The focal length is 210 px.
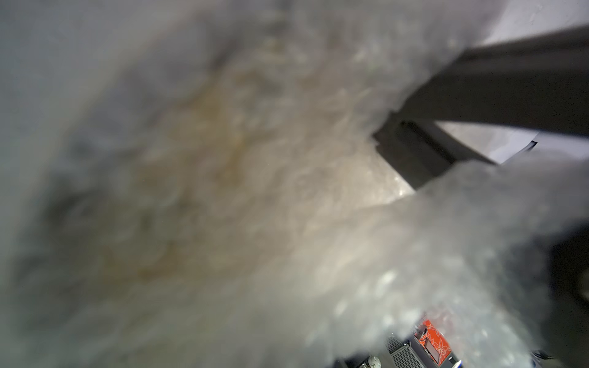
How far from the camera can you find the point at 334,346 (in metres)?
0.084

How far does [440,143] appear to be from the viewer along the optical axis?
0.225ft

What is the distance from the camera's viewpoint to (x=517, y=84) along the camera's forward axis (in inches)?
1.87

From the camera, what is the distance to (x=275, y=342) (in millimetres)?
79
